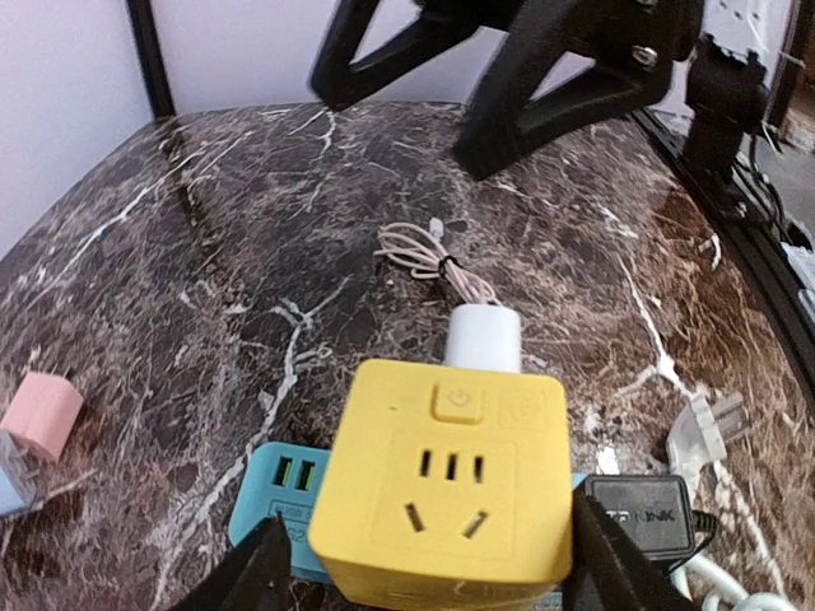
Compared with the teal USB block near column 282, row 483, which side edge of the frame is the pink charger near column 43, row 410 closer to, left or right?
Left
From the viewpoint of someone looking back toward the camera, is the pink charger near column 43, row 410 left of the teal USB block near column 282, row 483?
No
